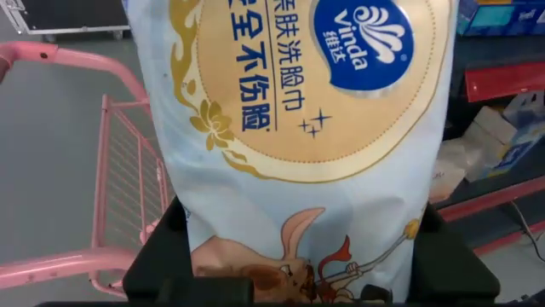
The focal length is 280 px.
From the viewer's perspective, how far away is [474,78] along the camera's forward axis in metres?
0.357

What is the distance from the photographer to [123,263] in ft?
0.990

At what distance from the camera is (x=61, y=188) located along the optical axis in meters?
1.314

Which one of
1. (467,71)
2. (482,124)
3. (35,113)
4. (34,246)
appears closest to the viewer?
(467,71)

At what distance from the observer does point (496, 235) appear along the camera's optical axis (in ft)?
3.724

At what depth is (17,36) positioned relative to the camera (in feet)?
6.953

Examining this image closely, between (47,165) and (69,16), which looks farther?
(69,16)

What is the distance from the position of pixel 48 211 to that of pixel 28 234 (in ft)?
0.361

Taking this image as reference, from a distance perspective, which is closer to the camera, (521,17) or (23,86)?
(521,17)

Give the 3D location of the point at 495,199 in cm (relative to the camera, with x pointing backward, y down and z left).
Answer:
(-78.9, 11.8, -63.9)

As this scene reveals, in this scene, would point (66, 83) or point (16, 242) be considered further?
point (66, 83)

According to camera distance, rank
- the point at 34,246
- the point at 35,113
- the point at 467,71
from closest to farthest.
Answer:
the point at 467,71 → the point at 34,246 → the point at 35,113

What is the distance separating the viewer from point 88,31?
201.7cm

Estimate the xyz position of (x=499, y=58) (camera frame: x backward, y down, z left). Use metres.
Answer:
(-0.370, -0.132, -0.305)

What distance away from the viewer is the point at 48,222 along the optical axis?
121.1 cm

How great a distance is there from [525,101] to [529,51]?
39.1 centimetres

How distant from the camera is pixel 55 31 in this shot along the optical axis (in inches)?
76.49

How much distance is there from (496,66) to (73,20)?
244.0cm

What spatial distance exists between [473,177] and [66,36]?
258.2cm

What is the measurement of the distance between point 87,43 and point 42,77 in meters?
0.485

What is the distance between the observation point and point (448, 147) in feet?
2.157

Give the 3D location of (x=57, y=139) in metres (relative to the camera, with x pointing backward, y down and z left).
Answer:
(-1.483, -0.098, 1.116)

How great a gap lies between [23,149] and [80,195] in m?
0.445
